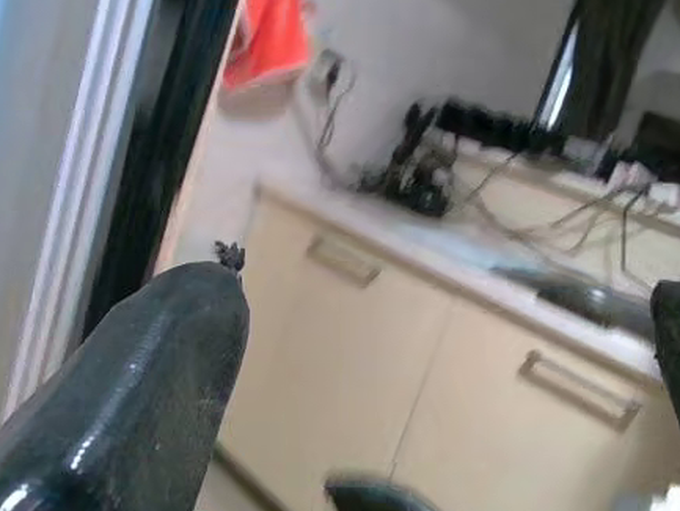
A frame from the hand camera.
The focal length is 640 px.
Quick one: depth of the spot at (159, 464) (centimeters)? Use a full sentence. From the lens, the spot at (159, 464) is about 7.1 centimeters away.
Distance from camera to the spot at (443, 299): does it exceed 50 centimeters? yes
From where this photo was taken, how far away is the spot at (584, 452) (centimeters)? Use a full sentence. In camera coordinates, the spot at (584, 452) has a depth of 90.7 centimeters.
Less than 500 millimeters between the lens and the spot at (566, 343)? no
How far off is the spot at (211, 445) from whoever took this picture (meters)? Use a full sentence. From where the picture was taken, the spot at (211, 445) is about 0.093 meters away.
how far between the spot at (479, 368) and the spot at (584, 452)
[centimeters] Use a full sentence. Between the spot at (479, 368) and the spot at (584, 452), the distance is 19.5 centimeters.
